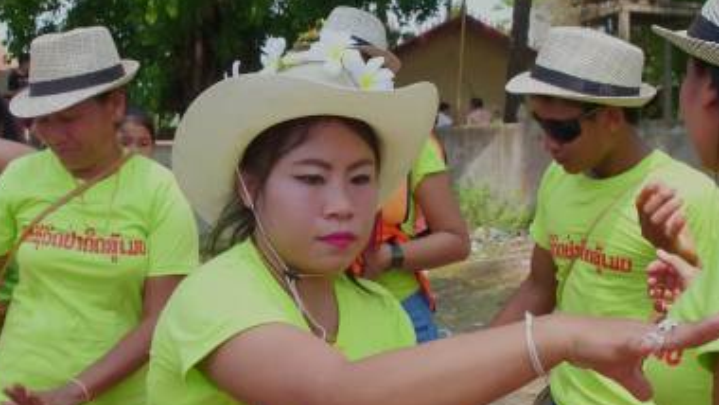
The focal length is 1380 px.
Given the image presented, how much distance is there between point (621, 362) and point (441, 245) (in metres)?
3.06

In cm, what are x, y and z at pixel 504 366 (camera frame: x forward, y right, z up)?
(196, 20, -23)

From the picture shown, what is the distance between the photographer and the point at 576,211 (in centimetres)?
410

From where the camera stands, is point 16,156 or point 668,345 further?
point 16,156

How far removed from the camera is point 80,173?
4.23m

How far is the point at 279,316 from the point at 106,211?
1.89 m

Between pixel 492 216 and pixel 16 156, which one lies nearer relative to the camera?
pixel 16 156

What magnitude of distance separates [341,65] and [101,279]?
170cm

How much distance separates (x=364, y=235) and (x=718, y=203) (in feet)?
5.44

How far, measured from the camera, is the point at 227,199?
2.78 metres

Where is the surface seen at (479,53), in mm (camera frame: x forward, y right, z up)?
(39393, 3367, 4179)

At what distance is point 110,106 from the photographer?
4.33 metres

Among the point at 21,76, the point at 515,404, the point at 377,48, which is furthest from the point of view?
the point at 21,76

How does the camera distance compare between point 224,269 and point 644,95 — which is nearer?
point 224,269

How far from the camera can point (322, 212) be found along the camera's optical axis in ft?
8.29

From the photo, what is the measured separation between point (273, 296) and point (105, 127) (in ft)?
6.43

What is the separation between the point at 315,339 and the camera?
2223 millimetres

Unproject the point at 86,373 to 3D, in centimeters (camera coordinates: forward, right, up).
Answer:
(399, -80, -50)

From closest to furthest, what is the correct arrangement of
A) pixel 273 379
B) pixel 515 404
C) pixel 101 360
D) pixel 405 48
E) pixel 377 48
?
pixel 273 379 → pixel 101 360 → pixel 377 48 → pixel 515 404 → pixel 405 48

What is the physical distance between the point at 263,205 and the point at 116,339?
164 centimetres

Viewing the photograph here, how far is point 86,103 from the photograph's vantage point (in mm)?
4229

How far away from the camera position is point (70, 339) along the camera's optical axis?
13.4ft

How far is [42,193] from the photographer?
165 inches
